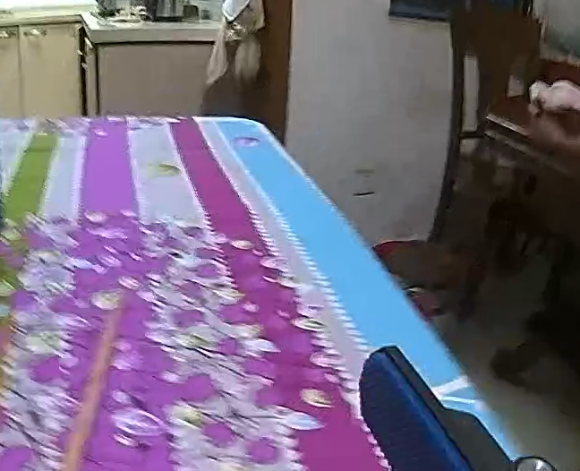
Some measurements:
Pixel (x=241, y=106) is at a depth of 74.6 in.
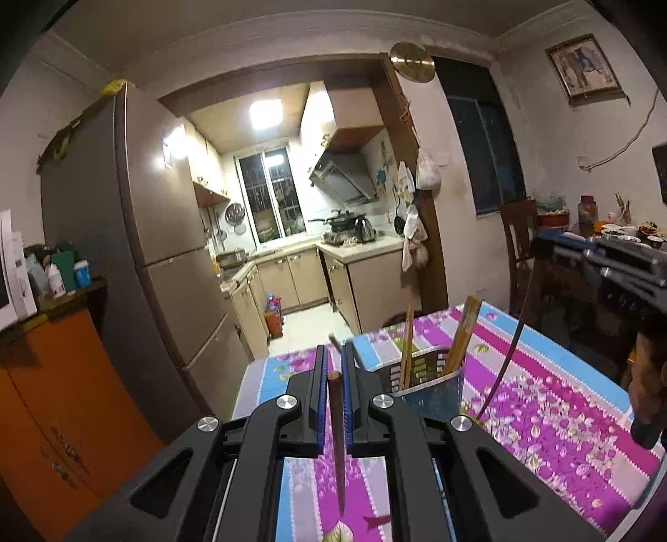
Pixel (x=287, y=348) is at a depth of 92.5 in.
